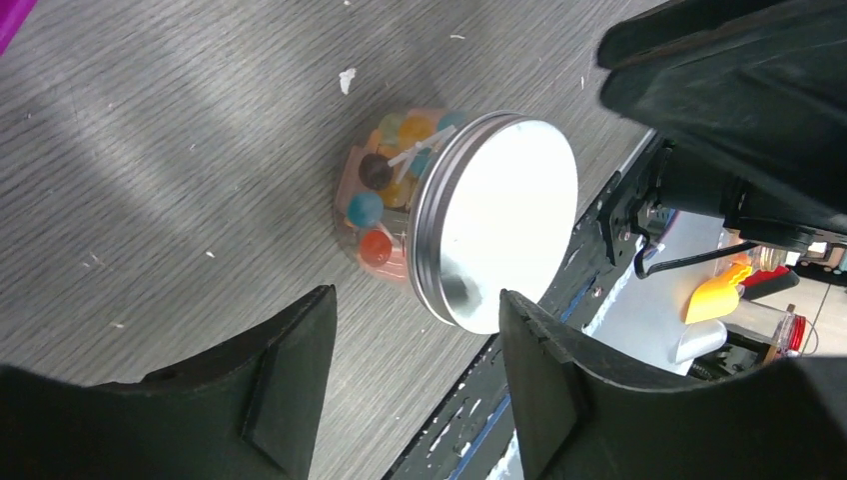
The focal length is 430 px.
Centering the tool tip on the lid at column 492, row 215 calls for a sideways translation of 3 centimetres to the right.
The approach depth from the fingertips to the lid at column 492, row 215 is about 2 centimetres.
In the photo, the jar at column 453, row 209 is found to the right of the gripper.
